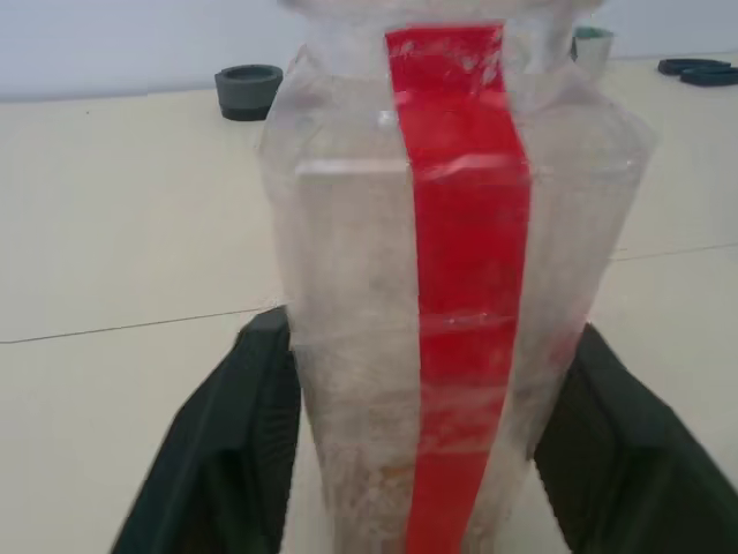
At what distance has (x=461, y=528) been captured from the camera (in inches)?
3.04

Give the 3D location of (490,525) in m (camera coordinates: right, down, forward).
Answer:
(0.021, 0.043, 0.079)

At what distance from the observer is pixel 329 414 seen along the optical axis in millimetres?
69

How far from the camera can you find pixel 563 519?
0.223 feet

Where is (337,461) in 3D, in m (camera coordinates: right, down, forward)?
(-0.005, 0.029, 0.074)

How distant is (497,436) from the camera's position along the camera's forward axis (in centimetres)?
6.7

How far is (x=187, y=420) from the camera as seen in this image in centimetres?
6.3

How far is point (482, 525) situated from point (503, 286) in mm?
46

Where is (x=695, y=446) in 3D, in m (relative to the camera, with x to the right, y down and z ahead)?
(0.045, 0.023, 0.062)

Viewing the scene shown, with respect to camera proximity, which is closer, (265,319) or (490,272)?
(490,272)

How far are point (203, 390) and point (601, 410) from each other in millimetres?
56

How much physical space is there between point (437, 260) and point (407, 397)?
0.020 meters

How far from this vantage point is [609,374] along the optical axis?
2.58 inches

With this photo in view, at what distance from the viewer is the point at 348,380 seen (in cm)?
6.5

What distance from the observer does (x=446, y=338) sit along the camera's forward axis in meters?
0.060

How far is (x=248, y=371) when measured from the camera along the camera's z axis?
0.068 meters

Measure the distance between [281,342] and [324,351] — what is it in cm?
1.2
